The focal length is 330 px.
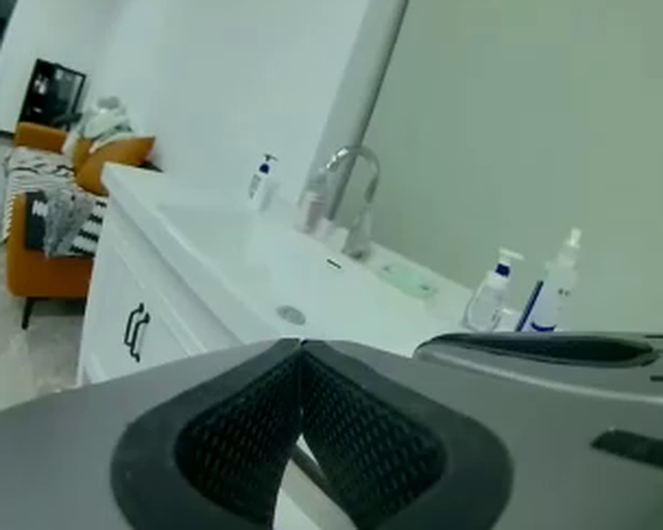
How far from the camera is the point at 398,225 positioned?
98.1 centimetres

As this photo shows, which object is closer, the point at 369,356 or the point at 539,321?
the point at 369,356

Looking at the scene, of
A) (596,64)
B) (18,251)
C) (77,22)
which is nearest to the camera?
(596,64)

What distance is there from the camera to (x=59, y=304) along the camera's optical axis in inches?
47.52

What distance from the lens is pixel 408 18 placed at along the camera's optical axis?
890 millimetres

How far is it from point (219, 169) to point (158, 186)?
19.80 inches

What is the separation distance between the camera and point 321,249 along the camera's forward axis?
31.23 inches

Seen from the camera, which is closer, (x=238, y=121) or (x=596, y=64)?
(x=596, y=64)

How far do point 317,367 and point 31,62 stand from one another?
4402 millimetres

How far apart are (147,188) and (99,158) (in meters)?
1.171

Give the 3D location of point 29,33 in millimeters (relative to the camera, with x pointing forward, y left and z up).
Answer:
(2092, 3249, 2275)

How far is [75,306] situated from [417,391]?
5.420 ft

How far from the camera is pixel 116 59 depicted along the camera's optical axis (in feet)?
6.770

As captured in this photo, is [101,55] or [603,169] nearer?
[603,169]

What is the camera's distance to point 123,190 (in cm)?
60.4

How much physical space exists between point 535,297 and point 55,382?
134.2 centimetres

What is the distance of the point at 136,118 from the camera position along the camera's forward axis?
1698 millimetres

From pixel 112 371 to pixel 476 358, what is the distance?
87.6 cm

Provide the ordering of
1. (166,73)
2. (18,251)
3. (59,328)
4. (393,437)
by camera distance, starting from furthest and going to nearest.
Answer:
(166,73)
(59,328)
(18,251)
(393,437)

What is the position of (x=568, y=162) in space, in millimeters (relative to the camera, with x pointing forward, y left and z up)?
(707, -592, 222)

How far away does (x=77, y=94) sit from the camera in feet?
8.547

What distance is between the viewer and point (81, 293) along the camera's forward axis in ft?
3.582

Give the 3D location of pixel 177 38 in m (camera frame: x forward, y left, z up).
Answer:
(1.450, 0.876, 1.258)
